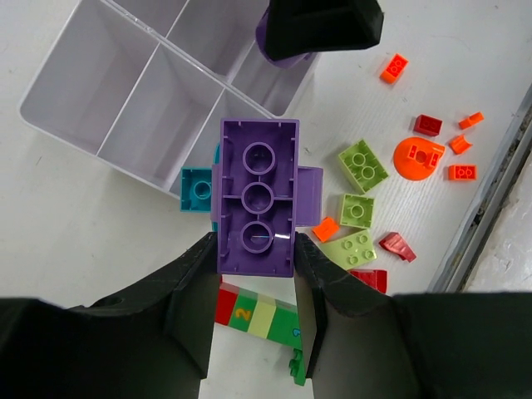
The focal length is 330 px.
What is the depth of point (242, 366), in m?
0.33
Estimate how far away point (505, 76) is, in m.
0.35
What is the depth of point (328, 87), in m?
0.35
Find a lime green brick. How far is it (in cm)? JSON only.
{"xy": [362, 169], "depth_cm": 32.4}
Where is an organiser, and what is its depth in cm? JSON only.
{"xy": [135, 86], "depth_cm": 22.9}
